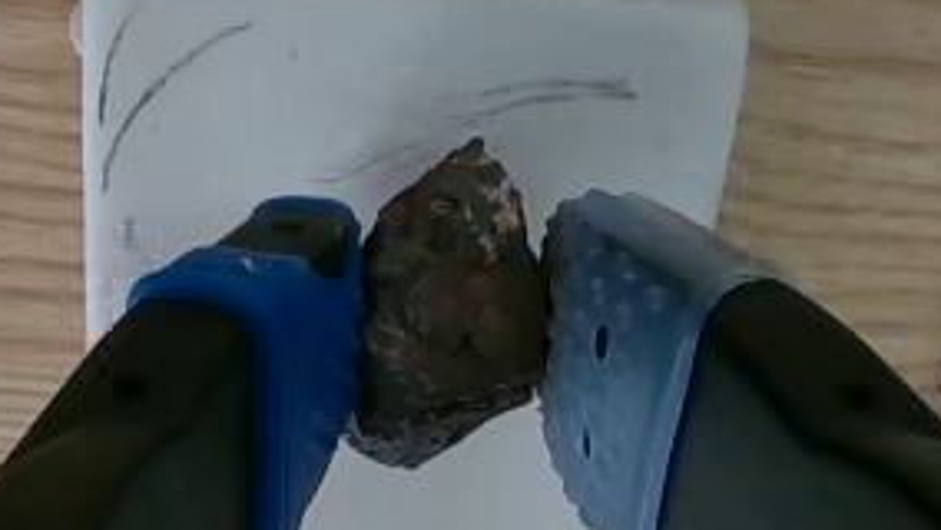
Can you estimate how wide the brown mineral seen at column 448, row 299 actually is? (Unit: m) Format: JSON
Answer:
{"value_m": 0.019}
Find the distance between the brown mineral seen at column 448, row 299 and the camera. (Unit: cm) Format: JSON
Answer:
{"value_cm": 13.4}
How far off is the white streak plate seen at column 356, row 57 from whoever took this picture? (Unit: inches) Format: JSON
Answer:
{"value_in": 4.7}
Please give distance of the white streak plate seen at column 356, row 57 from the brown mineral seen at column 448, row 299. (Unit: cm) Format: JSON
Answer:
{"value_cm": 2.9}
